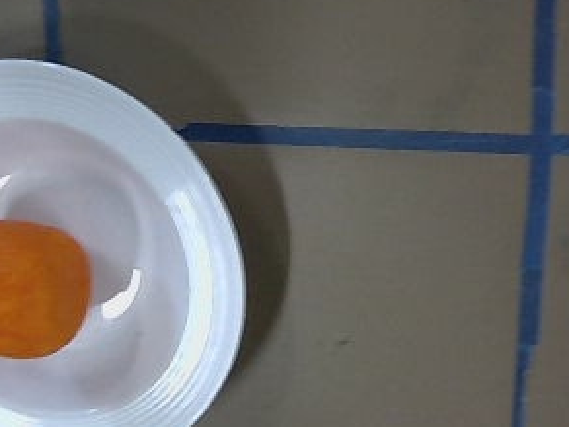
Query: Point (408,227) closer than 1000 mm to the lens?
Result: yes
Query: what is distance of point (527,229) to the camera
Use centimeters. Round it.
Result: Approximately 44 cm.
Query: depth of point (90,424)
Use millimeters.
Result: It's about 493 mm away.
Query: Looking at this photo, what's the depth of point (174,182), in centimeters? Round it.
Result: The depth is 44 cm.
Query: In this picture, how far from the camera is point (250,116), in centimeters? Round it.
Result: It's roughly 46 cm from the lens.
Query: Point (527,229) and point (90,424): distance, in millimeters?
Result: 252 mm or so.
